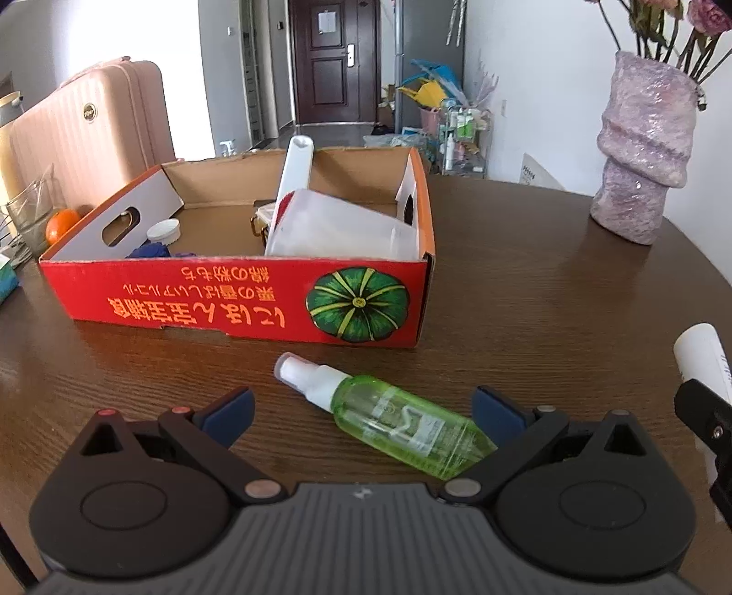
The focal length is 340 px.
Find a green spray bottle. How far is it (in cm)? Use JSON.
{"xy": [423, 435], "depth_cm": 14.3}
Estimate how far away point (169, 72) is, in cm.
190.0
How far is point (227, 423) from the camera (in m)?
0.107
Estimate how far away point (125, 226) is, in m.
0.324
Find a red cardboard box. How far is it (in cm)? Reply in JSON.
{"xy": [240, 292], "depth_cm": 19.7}
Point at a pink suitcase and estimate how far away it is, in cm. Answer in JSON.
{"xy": [103, 129], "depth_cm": 31.3}
